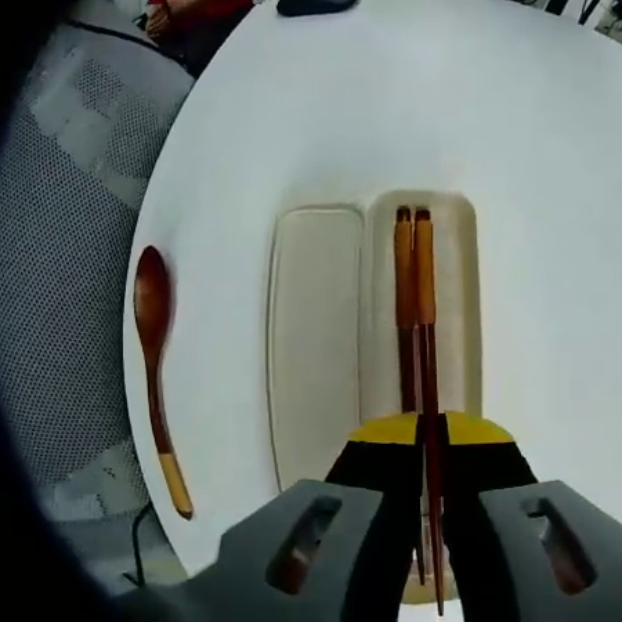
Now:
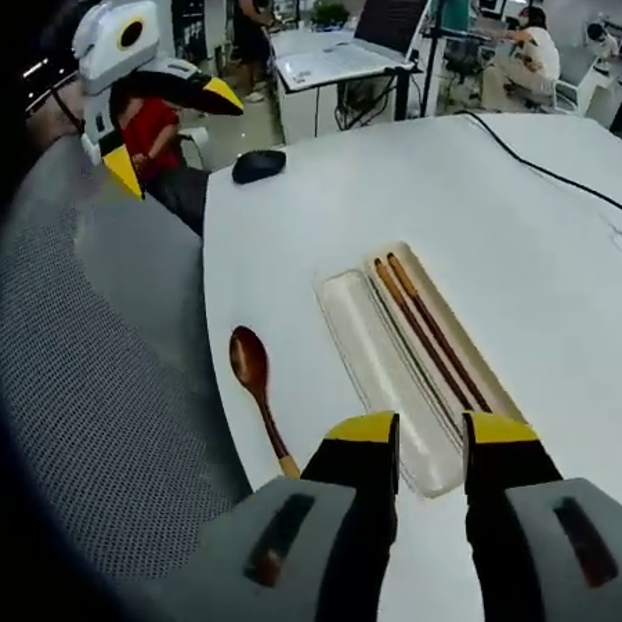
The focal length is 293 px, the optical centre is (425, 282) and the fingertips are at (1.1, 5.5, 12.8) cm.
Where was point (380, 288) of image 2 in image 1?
[383, 250]
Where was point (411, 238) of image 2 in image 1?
[478, 194]
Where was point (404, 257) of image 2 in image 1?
[451, 223]
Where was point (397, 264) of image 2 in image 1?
[426, 231]
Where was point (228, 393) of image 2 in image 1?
[130, 333]
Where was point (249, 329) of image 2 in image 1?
[161, 255]
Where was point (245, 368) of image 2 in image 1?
[143, 311]
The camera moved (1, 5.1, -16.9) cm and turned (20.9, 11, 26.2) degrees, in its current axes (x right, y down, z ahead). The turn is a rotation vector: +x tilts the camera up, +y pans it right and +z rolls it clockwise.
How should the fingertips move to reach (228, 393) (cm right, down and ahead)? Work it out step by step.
Same point in image 1: (130, 333)
Lens distortion: too large to triangulate
Depth by eye: about 22.0 cm
Right of the camera: about -18.9 cm
Down from the camera: about 10.6 cm
Offset = (right, down, depth) - fingertips = (-18.9, 10.6, 22.0) - (1.1, 5.5, 12.8) = (-20.0, 5.1, 9.2) cm
Would closing now pinch that exact spot? no
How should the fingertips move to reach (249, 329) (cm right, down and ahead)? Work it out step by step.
Same point in image 1: (161, 255)
Lens distortion: too large to triangulate
Depth by eye: about 24.7 cm
Right of the camera: about -17.2 cm
Down from the camera: about 4.6 cm
Offset = (right, down, depth) - fingertips = (-17.2, 4.6, 24.7) - (1.1, 5.5, 12.8) = (-18.3, -0.9, 11.9) cm
Would closing now pinch that exact spot? no
